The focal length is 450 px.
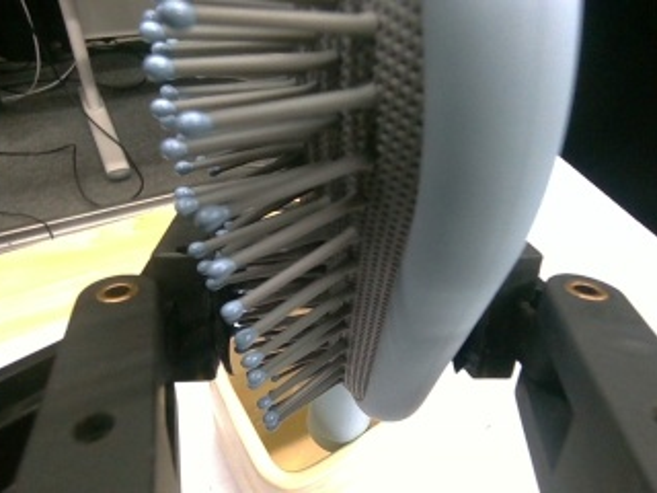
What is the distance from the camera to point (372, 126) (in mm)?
62

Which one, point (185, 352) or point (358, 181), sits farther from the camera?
point (185, 352)

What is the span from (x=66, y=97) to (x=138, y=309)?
5.846 feet

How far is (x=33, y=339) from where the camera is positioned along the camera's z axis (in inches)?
11.94

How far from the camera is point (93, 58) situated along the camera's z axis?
1.700 meters

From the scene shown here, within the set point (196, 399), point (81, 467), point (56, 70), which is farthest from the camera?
point (56, 70)

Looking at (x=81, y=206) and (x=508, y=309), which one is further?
(x=81, y=206)

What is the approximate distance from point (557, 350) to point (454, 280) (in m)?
0.025

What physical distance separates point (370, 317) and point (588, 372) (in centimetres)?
3.4

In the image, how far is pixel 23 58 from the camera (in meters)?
1.465

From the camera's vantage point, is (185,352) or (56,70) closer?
(185,352)

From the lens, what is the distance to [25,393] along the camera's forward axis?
6.9 cm

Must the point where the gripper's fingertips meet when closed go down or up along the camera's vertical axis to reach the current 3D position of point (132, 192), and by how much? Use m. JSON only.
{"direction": "up", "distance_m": 0.156}

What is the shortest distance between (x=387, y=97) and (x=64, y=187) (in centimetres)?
143.8

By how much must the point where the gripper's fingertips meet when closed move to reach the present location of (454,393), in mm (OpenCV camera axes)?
(94, 113, 225)

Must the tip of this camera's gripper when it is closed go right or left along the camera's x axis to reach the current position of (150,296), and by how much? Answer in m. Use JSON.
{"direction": "left", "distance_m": 0.030}

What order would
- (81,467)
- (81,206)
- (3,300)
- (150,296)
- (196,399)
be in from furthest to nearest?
(81,206) > (3,300) > (196,399) > (150,296) > (81,467)

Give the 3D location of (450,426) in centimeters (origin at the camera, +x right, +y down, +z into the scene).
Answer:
(8.5, 12.6, 31.6)

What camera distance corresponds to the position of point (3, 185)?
4.029ft

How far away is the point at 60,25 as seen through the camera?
4.353 ft

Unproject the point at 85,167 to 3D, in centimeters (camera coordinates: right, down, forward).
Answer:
(-74.3, -24.2, 132.1)

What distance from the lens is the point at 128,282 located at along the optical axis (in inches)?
3.15

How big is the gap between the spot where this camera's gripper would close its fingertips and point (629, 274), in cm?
44.0

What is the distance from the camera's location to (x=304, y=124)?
6.5cm

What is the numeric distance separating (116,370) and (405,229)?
45 millimetres

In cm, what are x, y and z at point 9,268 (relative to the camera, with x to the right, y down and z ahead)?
(-26.5, 1.8, 35.5)

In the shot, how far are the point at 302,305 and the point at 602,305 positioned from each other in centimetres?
5.1
